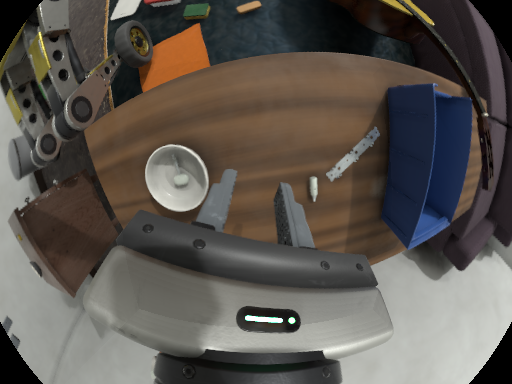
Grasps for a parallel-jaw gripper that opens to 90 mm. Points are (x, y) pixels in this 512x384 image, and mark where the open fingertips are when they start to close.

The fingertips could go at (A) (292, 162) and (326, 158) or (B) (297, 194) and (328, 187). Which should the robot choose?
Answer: B

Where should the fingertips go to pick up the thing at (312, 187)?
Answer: [[302, 190], [323, 186]]

